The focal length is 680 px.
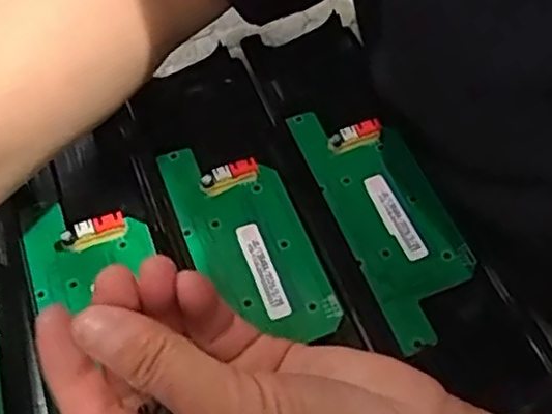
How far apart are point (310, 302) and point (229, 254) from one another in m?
0.044

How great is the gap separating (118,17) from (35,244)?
0.362 ft

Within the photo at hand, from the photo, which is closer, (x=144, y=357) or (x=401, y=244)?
(x=144, y=357)

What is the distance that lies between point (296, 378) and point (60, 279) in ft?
0.489

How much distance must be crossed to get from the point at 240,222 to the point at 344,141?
6.9cm

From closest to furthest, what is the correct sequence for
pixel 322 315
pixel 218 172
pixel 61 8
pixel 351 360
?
pixel 351 360, pixel 61 8, pixel 322 315, pixel 218 172

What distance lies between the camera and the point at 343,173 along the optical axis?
0.339 metres

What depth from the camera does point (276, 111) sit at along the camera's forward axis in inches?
14.49

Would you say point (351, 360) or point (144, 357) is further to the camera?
point (351, 360)

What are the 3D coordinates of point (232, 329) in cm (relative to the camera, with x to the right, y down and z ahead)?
(-1.4, 4.1, 22.5)

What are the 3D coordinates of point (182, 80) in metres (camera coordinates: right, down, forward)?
(-0.051, -0.070, 0.376)

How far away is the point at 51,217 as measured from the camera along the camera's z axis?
0.319m

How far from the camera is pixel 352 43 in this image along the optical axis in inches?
15.43

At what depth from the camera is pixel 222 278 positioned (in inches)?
12.06

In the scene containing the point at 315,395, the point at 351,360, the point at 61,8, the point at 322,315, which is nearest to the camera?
the point at 315,395

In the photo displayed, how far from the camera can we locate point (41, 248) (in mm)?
310

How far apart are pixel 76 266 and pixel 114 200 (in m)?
0.041

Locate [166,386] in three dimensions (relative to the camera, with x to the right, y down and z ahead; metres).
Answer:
(-0.031, 0.050, 0.190)

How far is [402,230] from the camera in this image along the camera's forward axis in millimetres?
321

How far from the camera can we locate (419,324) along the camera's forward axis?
29.5 centimetres

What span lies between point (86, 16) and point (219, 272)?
0.402 ft

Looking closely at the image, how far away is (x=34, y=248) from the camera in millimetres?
309

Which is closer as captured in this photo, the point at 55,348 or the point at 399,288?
the point at 55,348
